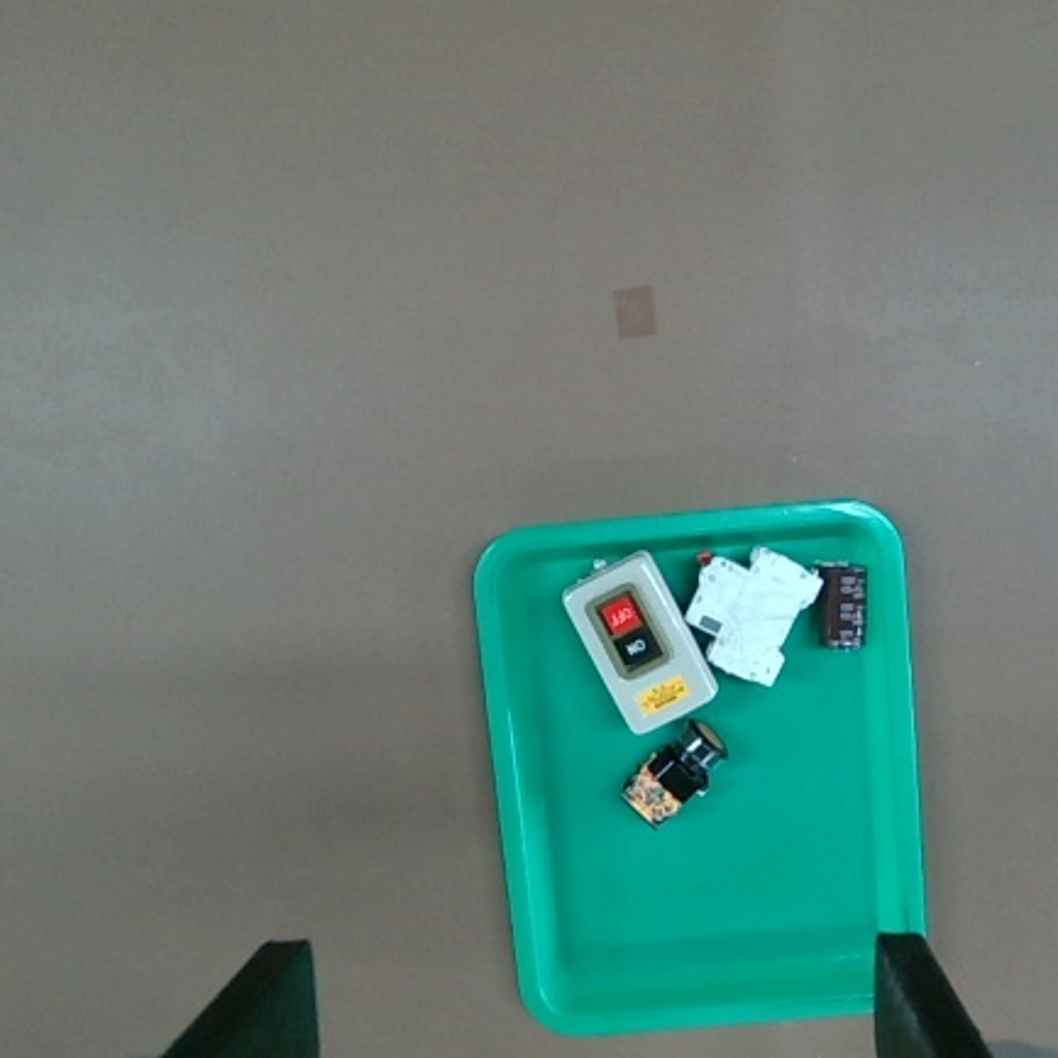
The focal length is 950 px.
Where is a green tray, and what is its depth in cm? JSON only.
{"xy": [731, 915], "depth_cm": 63.3}
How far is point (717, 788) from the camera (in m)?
0.623
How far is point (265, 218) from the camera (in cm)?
58.5
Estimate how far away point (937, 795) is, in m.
0.626
